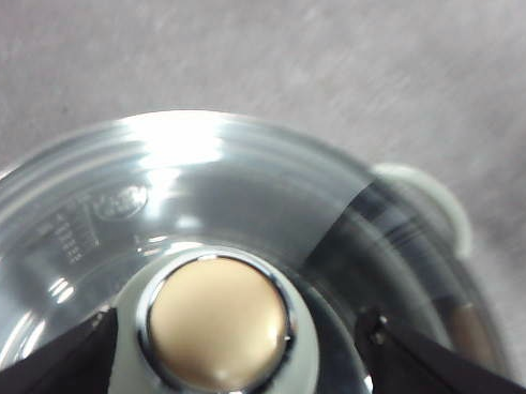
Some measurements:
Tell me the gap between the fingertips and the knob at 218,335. 0.9 centimeters
